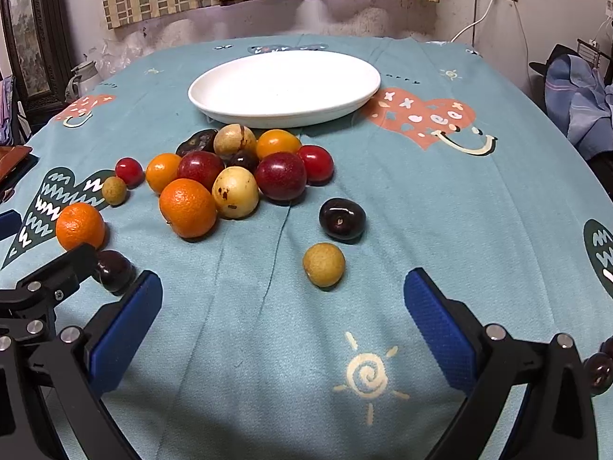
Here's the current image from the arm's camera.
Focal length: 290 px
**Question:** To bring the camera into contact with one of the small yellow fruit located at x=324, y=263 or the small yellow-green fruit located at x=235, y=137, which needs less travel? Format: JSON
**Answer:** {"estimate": "the small yellow fruit"}

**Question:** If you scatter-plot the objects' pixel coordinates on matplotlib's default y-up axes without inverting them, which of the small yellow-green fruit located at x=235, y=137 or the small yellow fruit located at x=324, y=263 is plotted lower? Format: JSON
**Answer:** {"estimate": "the small yellow-green fruit"}

